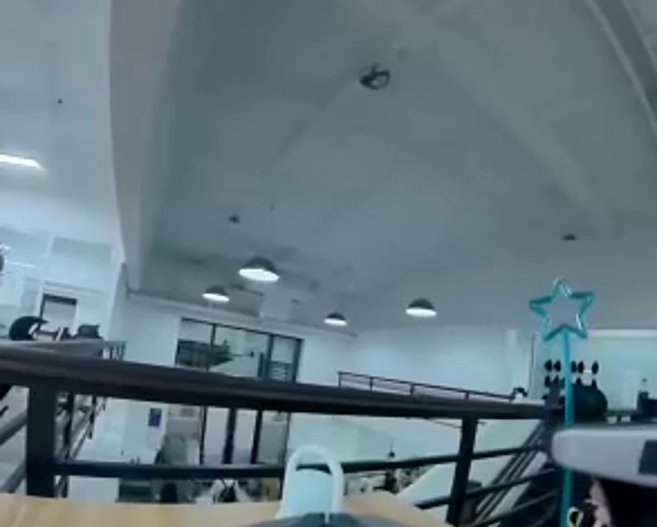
What's the depth to the spot at (119, 281)? The camera sees the spot at (119, 281) at a depth of 4.15 m.
In this picture, how far from the camera is the spot at (375, 438)? The distance from the camera to the spot at (375, 438) is 5.79 m.
If I'm looking through this camera, how far away is the spot at (366, 72)? The photo places the spot at (366, 72) at a depth of 2.02 m.
